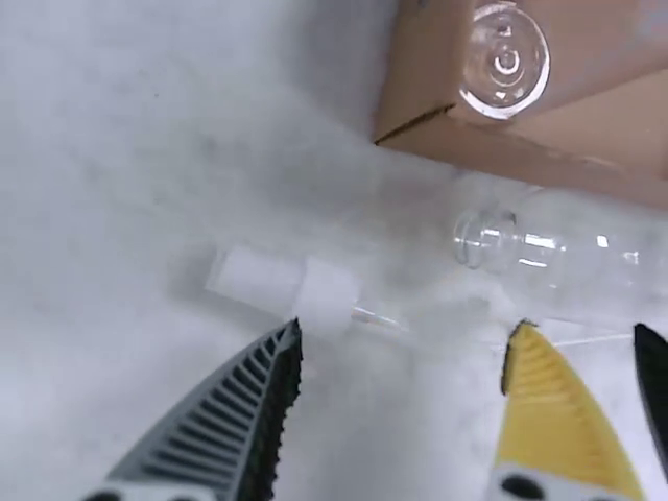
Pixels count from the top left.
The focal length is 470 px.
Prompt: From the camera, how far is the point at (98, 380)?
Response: 142 millimetres

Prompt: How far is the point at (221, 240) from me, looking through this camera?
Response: 149 millimetres

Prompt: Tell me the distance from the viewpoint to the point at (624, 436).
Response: 193 millimetres

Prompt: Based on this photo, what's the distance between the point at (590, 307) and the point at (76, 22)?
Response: 202 millimetres

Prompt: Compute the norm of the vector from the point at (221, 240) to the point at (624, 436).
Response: 179 millimetres

